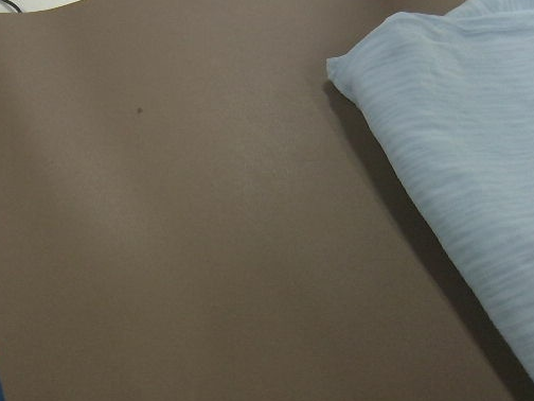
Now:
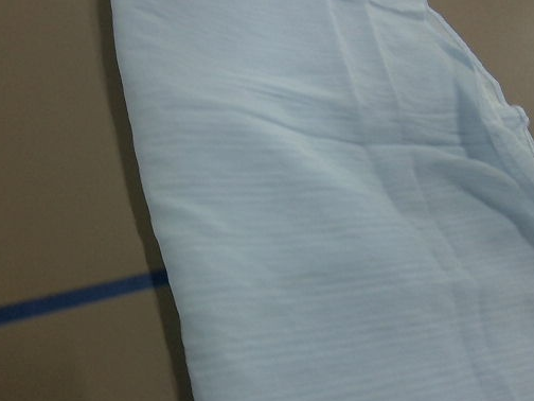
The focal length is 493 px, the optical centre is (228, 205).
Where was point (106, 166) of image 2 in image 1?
[458, 355]
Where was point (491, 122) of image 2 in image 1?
out of view
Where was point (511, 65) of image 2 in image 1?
out of view
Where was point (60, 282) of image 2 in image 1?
out of view
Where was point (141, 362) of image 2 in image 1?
out of view
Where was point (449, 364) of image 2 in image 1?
out of view
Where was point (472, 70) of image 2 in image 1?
out of view
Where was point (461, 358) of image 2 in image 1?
out of view
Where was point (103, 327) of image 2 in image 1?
out of view
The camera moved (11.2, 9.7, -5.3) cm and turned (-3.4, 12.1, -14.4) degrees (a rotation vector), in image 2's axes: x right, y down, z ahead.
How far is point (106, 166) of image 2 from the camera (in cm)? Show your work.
In image 1: (458, 355)
Lens distortion: small
Corrected for the turn = (458, 355) rotated by (3.4, -12.1, 14.4) degrees = (303, 351)
Disparity in x = 303 - 106 = 197 px
Pixels from centre = 303 - 228 = 75 px
Depth = (focal length × move right - pixels from centre × move ahead) / disparity = (493 × 11.2 - 75 × (-5.3)) / 197 = (5521.6 - (-397.5)) / 197 = 5919.1 / 197 = 30.0 cm
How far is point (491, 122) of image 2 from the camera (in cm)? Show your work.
In image 1: out of view, so can't triangulate
Depth by eye ≈ 42.5 cm
